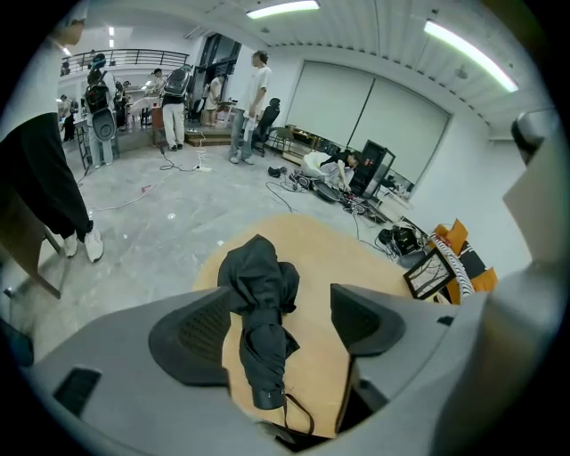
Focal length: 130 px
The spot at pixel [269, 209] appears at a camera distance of 1.2 m.
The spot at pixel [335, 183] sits 2.0 m from the camera.
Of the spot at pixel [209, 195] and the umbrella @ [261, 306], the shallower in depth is the umbrella @ [261, 306].
